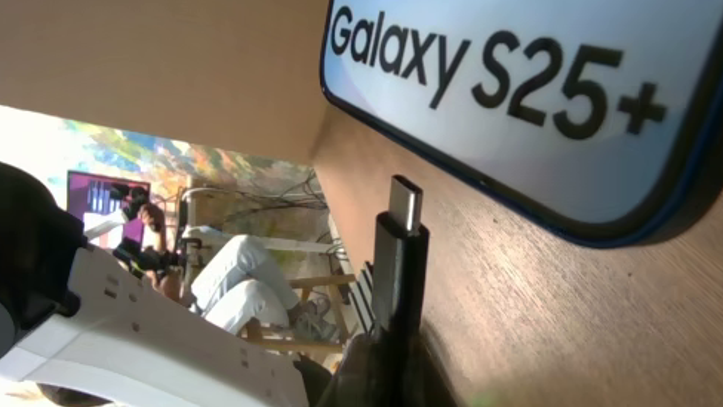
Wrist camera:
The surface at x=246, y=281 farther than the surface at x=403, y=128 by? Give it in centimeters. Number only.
176.7
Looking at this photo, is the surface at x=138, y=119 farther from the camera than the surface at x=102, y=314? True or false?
True.
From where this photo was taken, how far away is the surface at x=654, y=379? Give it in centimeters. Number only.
27.7
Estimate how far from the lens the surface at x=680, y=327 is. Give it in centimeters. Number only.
26.6
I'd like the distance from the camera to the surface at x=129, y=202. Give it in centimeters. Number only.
215.7
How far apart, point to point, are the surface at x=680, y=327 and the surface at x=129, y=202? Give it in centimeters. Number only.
223.3
